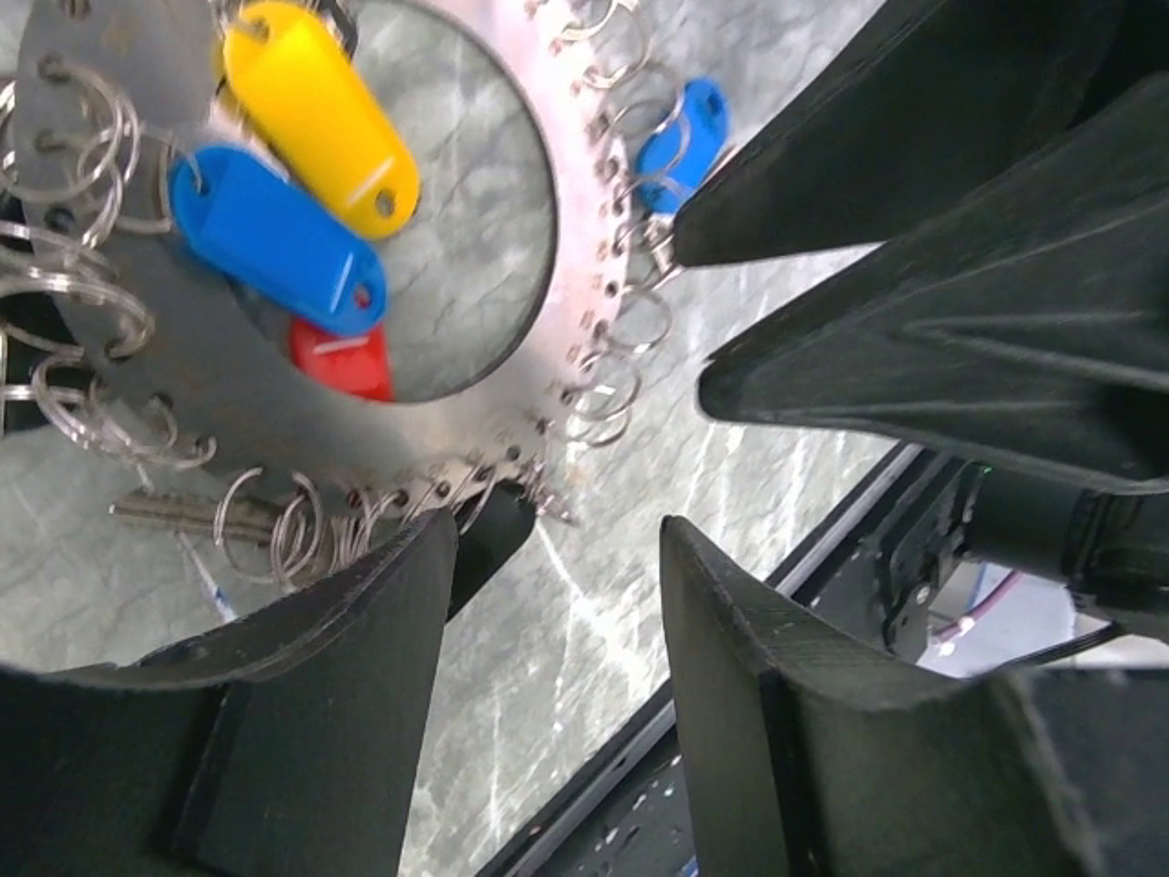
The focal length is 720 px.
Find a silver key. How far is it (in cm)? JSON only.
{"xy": [176, 512], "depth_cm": 14.3}
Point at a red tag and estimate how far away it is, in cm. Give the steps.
Pixel: (351, 366)
Opposite edges: (291, 355), (387, 364)
Size in the image = sqrt((387 - 291)^2 + (364 - 355)^2) = 96 px
True size: about 2.1 cm
Distance = focal length * true size / size in the image = 720 * 2.1 / 96 = 15.8 cm
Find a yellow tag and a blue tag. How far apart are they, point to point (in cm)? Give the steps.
Yellow tag: at (294, 81), depth: about 13.2 cm
Blue tag: at (245, 220), depth: about 13.0 cm
Difference across the image: about 2.8 cm
Depth difference = 13.2 - 13.0 = 0.2 cm
Distance = sqrt(difference across the image^2 + depth difference^2) = sqrt(2.8^2 + 0.2^2) = 2.8 cm
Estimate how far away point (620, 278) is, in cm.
21.3
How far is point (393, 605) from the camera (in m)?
0.105
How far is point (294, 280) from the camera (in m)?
0.139
